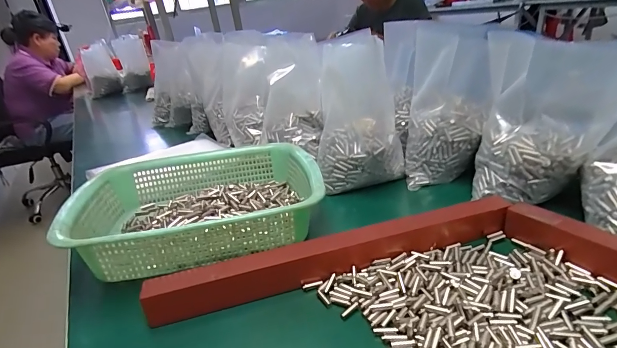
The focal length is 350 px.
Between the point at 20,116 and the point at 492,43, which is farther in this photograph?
the point at 20,116

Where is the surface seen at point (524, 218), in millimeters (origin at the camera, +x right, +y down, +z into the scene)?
(231, 48, 373)

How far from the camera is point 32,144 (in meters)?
1.904

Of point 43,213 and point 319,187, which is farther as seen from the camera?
point 43,213

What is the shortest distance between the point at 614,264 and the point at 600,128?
0.139 meters

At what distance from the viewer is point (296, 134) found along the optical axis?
571 mm

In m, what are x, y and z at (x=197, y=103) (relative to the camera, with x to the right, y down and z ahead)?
(-0.271, -0.172, 0.855)

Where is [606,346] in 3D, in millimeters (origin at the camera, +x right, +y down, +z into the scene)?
(224, 130, 263)

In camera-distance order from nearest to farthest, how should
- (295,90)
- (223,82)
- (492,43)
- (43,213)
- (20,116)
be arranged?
(492,43) < (295,90) < (223,82) < (20,116) < (43,213)

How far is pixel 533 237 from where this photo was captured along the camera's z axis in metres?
0.372

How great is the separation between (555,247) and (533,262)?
3.2cm

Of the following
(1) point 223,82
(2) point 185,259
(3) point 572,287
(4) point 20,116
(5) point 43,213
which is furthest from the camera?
(5) point 43,213

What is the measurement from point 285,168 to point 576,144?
37.6 centimetres

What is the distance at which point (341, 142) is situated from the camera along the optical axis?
510 mm

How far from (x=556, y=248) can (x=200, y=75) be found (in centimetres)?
74.2

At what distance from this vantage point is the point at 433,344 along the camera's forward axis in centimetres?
27.6

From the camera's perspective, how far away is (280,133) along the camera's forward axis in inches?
22.69

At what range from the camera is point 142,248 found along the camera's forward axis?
0.357 m

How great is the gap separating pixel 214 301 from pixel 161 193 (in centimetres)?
25.7

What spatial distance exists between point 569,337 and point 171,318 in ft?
1.110

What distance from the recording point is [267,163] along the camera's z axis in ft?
1.818

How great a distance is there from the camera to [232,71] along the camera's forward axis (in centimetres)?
75.1
